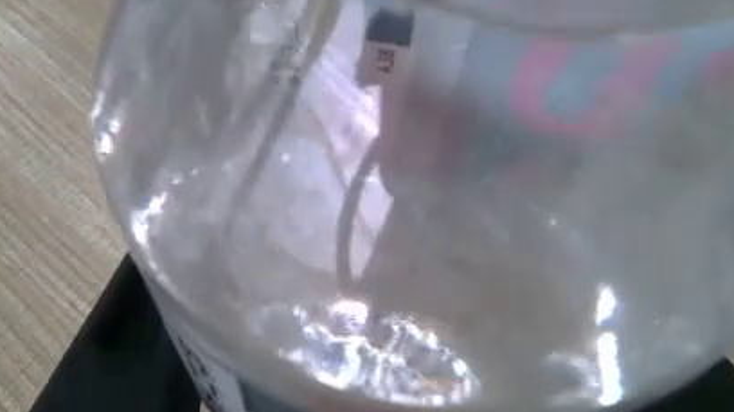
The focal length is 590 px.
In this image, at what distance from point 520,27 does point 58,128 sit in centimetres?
18.6

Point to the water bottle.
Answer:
[454,188]

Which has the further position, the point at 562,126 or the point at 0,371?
the point at 562,126

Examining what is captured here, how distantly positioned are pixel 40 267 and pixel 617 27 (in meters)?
0.237

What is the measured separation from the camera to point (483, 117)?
21.8 centimetres

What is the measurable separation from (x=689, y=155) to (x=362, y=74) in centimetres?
11.9

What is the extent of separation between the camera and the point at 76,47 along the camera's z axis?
23.3 cm

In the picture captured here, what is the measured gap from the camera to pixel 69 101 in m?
0.221

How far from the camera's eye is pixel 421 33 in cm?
23.2

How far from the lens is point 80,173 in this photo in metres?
0.209

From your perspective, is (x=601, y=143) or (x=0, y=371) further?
(x=601, y=143)

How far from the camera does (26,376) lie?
18.0cm

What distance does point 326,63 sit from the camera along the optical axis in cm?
22.2

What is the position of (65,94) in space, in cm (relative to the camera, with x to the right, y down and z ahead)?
(-12.0, -4.5, 22.3)

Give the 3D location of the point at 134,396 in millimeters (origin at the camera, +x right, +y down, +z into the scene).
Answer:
(-30, 25, 73)

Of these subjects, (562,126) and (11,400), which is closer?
(11,400)

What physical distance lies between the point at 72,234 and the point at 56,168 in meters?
0.029

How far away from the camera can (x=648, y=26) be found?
244 mm
